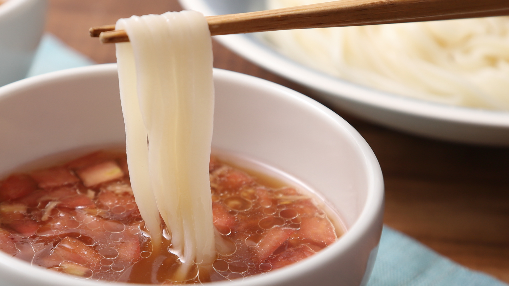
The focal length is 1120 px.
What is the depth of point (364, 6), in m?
0.287
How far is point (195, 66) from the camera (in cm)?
30.7
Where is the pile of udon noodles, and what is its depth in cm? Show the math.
Location: (170, 130)
Opposite edges: (159, 15), (183, 281)
Apparent span = √((183 − 159)² + (281 − 15)²) = 267 px
Physical span ≈ 7.5 cm
Depth = focal length × physical span / apparent span = 1120 × 7.5 / 267 = 31.5 cm
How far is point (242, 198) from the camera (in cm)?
33.7
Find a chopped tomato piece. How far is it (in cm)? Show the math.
Location: (68, 254)
Opposite edges: (33, 257), (98, 252)
Apparent span = √((98 − 33)² + (257 − 252)²) = 65 px
Physical span ≈ 1.8 cm
Depth = focal length × physical span / apparent span = 1120 × 1.8 / 65 = 31.0 cm
